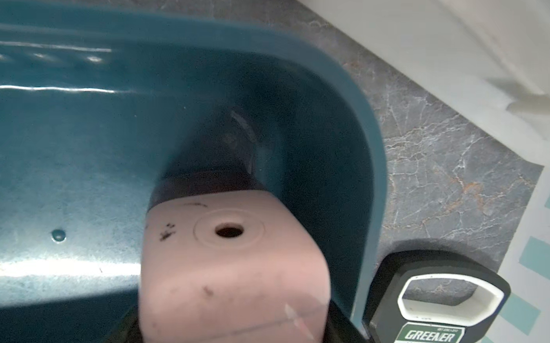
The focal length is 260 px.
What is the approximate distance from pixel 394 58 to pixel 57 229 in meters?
0.180

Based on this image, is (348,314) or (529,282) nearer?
(348,314)

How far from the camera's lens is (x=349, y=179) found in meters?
0.096

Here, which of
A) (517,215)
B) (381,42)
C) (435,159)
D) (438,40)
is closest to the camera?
(438,40)

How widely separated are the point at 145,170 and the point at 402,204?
16.7 cm

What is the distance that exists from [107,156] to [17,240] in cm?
5.6

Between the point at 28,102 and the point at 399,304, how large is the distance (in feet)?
0.806

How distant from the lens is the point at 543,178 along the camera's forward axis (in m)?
0.300

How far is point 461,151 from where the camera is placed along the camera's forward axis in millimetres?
201

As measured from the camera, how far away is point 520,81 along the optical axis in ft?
0.321

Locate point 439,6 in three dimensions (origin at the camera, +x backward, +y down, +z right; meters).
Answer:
(-0.081, -0.042, 0.044)

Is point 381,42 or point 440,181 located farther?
point 440,181

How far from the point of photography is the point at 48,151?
0.326 ft

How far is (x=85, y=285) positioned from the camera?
0.122m

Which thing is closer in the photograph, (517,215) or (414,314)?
(414,314)

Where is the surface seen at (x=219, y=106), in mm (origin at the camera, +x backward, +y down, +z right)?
(-122, -29, -27)

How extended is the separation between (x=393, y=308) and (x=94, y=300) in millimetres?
196

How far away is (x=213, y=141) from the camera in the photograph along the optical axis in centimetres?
12.6

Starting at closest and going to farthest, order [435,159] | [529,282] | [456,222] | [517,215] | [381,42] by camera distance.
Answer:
[381,42] < [435,159] < [456,222] < [517,215] < [529,282]

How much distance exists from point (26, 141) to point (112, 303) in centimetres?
8.8

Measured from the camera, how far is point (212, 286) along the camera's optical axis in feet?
0.201

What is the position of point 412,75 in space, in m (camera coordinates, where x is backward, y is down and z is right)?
(-0.153, -0.047, 0.070)

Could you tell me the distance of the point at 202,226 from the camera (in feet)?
0.252
